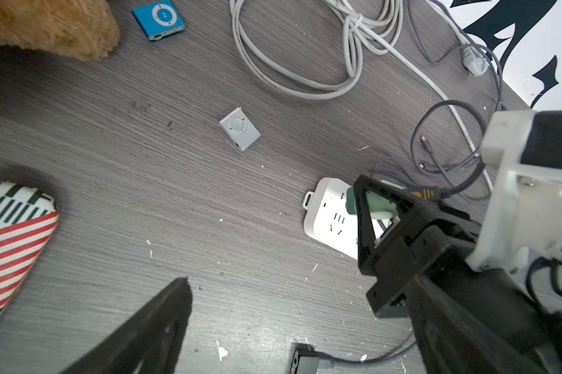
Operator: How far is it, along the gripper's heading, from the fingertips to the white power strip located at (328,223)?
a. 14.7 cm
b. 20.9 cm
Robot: a
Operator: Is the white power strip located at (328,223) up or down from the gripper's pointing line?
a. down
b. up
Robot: a
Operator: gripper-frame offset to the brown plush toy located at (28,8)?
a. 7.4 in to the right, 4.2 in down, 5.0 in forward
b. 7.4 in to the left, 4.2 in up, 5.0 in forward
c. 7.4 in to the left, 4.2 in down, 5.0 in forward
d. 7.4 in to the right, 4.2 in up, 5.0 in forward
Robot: b
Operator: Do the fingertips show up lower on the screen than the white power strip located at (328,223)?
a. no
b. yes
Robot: b
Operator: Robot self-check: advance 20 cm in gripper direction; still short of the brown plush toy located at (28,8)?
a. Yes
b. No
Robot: b
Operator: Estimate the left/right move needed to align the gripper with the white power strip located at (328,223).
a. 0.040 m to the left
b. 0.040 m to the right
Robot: b
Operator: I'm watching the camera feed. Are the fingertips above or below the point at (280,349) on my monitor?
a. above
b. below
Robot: a
